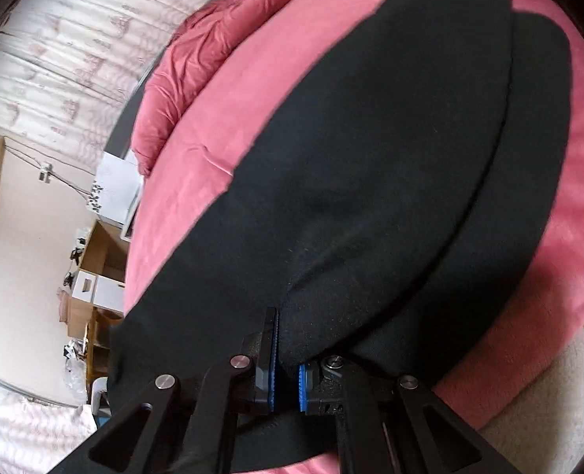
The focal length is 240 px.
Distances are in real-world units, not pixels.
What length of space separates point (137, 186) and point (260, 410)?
2073mm

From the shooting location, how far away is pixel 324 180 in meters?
0.133

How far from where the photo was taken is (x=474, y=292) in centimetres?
7.0

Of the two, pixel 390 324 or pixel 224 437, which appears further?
pixel 390 324

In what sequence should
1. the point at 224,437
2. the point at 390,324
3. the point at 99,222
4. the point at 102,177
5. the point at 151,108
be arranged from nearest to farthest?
1. the point at 224,437
2. the point at 390,324
3. the point at 151,108
4. the point at 102,177
5. the point at 99,222

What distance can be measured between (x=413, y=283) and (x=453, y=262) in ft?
0.061

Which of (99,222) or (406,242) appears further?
(99,222)

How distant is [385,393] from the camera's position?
0.061 m

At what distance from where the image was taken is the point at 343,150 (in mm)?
130

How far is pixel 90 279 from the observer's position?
4.233ft

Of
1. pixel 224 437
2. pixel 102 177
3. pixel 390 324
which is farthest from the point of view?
pixel 102 177

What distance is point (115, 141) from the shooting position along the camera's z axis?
4.511 feet

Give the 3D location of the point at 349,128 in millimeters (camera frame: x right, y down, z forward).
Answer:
(34, -64, 131)

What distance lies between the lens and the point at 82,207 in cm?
157.6

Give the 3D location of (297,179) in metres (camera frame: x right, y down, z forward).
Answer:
(0.003, -0.036, 0.148)

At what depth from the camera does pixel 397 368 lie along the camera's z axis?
77 mm

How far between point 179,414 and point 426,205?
11.9 cm

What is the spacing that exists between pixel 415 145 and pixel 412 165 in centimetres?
1.2

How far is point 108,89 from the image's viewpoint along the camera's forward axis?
44.97 inches

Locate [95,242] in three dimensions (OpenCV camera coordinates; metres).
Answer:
(-1.831, 0.018, 1.711)

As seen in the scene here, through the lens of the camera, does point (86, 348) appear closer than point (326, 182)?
No

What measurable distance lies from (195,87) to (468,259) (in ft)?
3.699

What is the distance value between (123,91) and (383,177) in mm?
1993
